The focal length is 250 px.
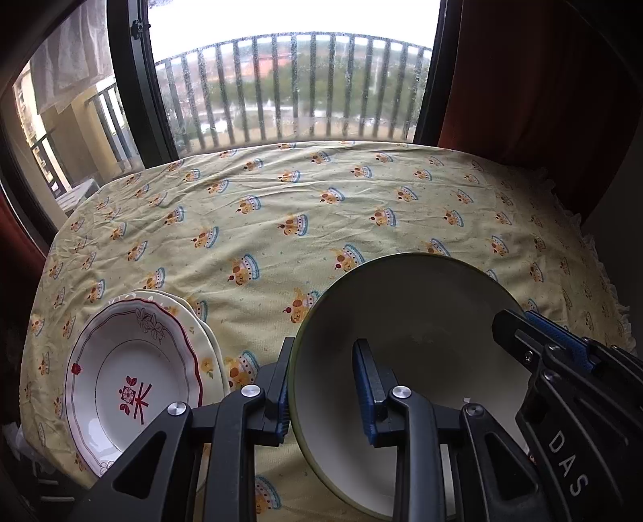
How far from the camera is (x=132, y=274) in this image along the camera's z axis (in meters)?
0.258

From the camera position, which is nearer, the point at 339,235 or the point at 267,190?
the point at 339,235

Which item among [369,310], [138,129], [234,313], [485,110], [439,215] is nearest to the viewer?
[369,310]

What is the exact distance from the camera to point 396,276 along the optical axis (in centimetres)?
12.0

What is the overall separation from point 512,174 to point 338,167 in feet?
1.464

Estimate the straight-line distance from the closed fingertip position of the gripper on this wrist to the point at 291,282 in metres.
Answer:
0.137

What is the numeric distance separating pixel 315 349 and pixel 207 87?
0.688 meters

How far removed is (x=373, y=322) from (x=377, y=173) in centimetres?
33.6

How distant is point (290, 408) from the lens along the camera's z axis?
0.264 ft

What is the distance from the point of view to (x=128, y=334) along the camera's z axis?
0.591 feet

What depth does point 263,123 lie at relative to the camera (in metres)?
0.560

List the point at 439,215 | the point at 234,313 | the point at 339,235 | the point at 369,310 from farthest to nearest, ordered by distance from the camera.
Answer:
1. the point at 439,215
2. the point at 339,235
3. the point at 234,313
4. the point at 369,310

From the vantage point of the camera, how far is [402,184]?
369mm

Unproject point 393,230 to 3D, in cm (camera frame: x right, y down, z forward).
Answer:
(8.9, -6.4, 30.4)

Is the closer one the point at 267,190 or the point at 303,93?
the point at 267,190

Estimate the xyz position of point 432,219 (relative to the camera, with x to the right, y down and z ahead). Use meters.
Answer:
(0.155, -0.087, 0.324)

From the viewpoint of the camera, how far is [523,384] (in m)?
0.089

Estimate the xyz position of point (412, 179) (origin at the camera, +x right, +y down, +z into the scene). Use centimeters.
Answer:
(15.2, -17.4, 38.1)

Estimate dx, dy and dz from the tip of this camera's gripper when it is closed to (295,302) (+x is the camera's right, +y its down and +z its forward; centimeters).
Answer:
(-2.9, -1.3, 11.6)

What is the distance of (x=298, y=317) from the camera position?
0.238m

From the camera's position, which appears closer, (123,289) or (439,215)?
(123,289)

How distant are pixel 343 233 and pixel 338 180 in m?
0.116

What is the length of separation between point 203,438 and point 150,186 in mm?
486

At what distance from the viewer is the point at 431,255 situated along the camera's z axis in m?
0.119

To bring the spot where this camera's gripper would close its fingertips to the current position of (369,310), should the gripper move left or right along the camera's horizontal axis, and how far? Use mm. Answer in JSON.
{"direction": "right", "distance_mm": 23}

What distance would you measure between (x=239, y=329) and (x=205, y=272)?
0.084m

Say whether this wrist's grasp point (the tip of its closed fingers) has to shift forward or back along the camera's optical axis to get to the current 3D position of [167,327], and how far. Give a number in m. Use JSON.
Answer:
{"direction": "forward", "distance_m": 0.040}
